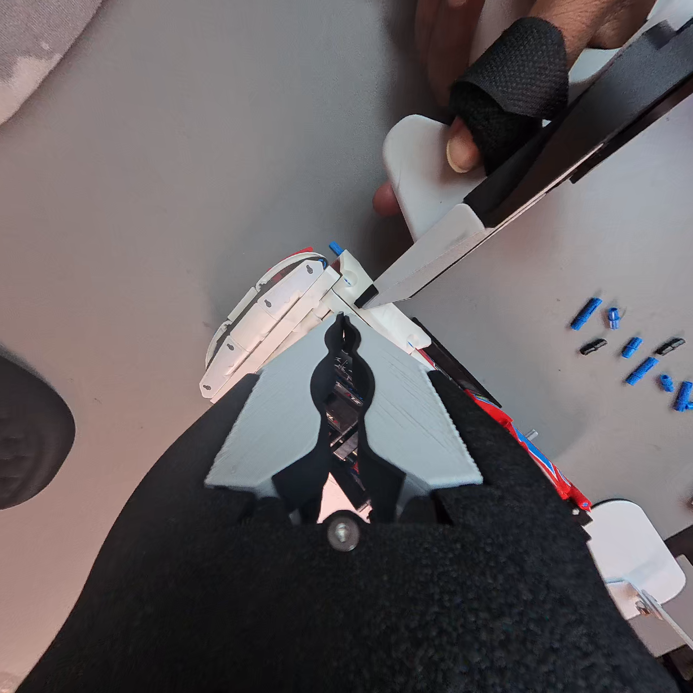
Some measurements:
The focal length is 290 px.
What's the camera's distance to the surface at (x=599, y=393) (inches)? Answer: Roughly 8.8 in.
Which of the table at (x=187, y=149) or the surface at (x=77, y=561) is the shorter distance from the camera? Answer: The closer one is the table at (x=187, y=149).
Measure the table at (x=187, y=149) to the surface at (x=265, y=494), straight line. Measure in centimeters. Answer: That's roughly 18.9 cm.
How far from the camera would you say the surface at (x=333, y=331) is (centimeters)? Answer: I'd say 12.1 cm.
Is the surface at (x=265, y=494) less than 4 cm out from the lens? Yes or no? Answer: No
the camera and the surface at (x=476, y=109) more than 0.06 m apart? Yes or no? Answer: Yes
